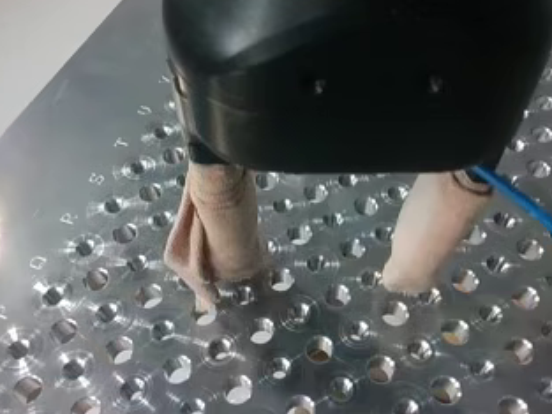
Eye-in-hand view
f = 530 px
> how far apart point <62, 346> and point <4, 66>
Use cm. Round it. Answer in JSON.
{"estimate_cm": 15}
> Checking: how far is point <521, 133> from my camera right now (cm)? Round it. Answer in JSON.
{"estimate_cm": 22}
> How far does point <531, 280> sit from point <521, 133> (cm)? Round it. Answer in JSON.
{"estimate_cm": 7}
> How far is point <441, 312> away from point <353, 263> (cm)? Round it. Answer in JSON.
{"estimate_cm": 3}
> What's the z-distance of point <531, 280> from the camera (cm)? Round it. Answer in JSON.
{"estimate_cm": 18}
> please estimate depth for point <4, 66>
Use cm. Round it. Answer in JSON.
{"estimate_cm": 26}
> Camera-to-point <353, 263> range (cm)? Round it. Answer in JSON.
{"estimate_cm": 19}
